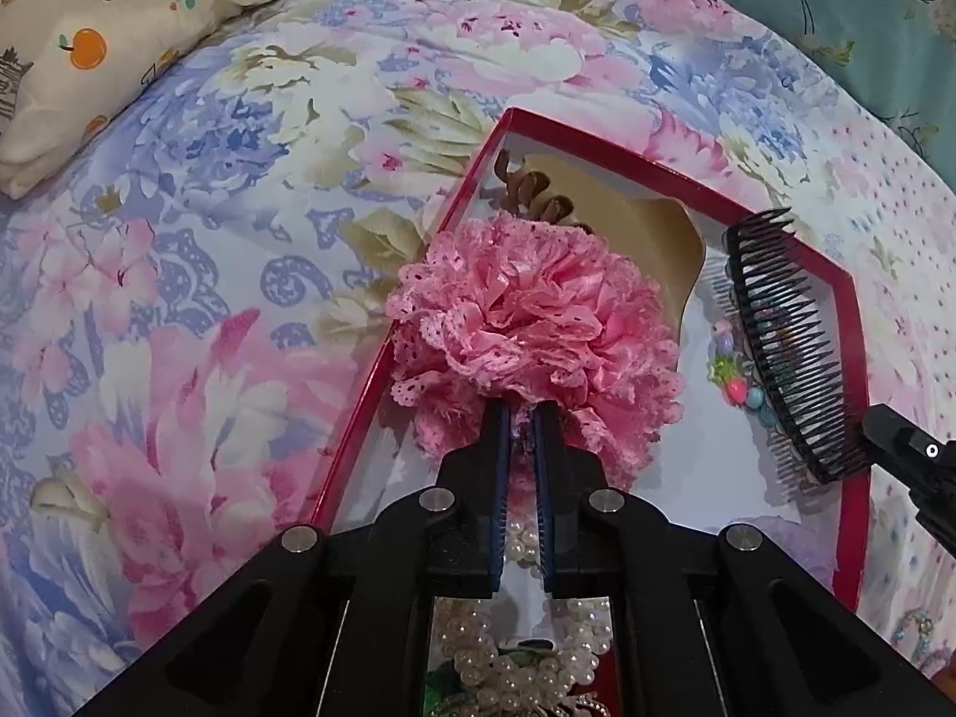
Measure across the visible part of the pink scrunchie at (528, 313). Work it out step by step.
Physical size ≈ 8.1 cm
Edges: (398, 324), (674, 367)
Apparent size = √((674 - 398)² + (367 - 324)²) = 279 px
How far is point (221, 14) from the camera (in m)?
0.201
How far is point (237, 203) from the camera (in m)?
0.159
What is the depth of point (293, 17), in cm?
23.1
